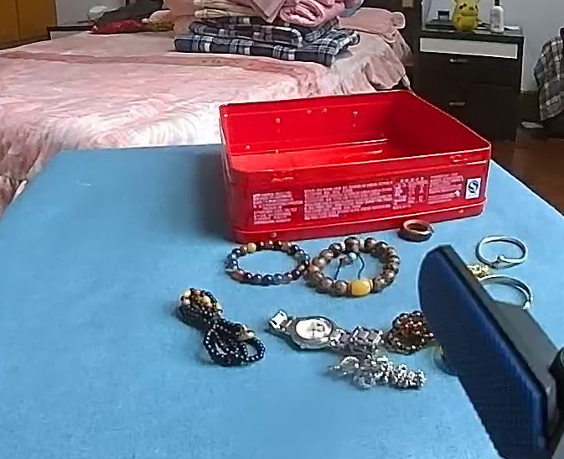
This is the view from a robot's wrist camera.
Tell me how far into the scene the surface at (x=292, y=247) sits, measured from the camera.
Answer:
43.4 cm from the camera.
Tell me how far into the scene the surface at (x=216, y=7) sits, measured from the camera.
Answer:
163.8 cm from the camera.
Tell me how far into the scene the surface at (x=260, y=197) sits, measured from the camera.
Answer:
42.8 cm from the camera.
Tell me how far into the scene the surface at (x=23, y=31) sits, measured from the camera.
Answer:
327.1 cm from the camera.
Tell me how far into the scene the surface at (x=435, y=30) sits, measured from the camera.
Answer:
208.0 cm from the camera.
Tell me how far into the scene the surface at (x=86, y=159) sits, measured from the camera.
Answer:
64.2 cm from the camera.
